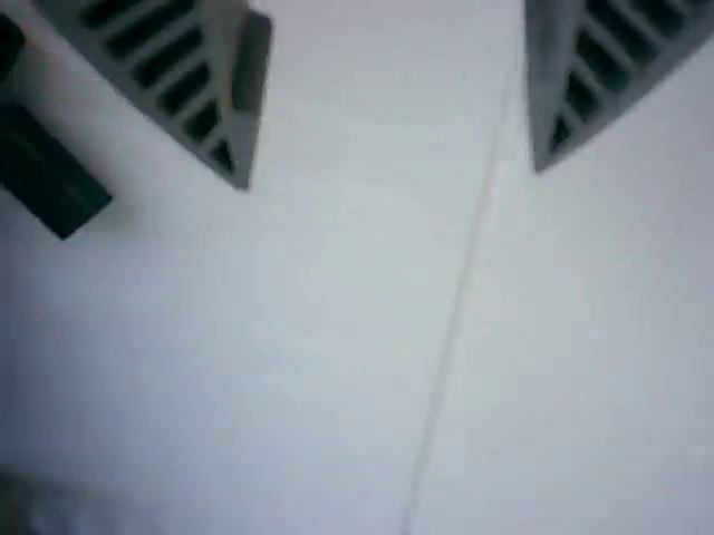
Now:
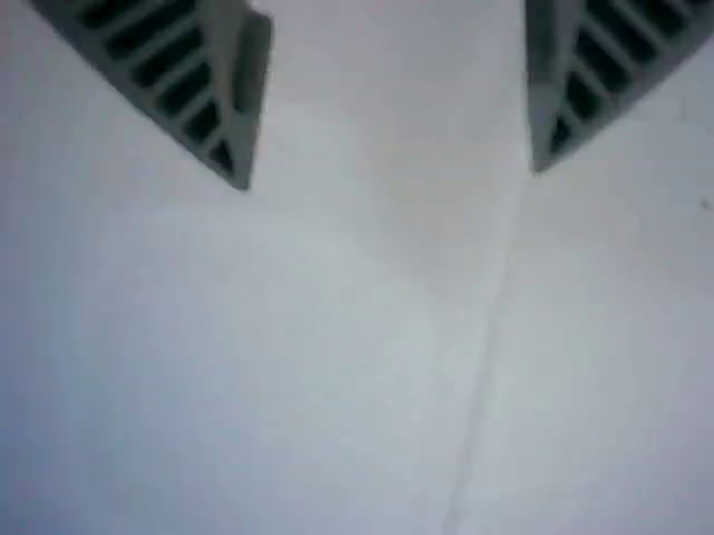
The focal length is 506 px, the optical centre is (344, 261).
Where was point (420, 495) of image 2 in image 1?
out of view
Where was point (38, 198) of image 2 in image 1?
[101, 398]
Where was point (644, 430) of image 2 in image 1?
out of view
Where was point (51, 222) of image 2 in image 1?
[109, 414]
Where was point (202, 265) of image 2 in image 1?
[206, 441]
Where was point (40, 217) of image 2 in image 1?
[102, 411]
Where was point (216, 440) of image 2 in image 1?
out of view
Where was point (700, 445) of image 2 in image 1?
out of view
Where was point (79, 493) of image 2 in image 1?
out of view
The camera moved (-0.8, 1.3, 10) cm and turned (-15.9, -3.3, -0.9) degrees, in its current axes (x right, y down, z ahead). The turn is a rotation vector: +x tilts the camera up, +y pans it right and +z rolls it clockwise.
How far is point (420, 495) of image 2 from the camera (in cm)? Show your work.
Match in image 1: out of view, so can't triangulate
Depth by eye: about 15.3 cm
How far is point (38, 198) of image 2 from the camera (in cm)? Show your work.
Match in image 1: (101, 398)
Lens distortion: small
With the camera's turn undone = (101, 398) rotated by (15.9, 3.3, 0.9) degrees = (142, 249)
Disparity in x = 142 - 38 = 104 px
Pixels from centre = 142 - 344 = -202 px
Depth = (focal length * move right - pixels from centre * move ahead) / disparity = (506 * (-0.8) - (-202) * 10) / 104 = (-404.8 - (-2020)) / 104 = 1615.2 / 104 = 15.5 cm
